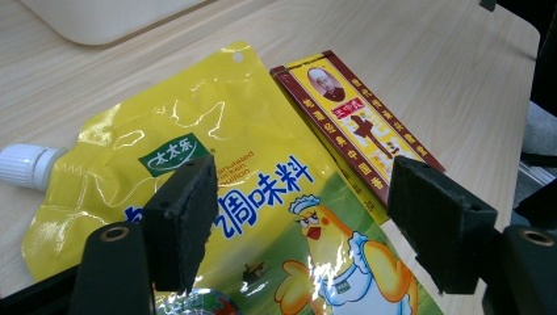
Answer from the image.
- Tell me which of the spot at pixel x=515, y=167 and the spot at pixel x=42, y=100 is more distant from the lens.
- the spot at pixel x=515, y=167
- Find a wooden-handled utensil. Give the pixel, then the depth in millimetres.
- can't see any wooden-handled utensil
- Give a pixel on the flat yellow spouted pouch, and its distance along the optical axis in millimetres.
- x=222, y=137, 165 millimetres
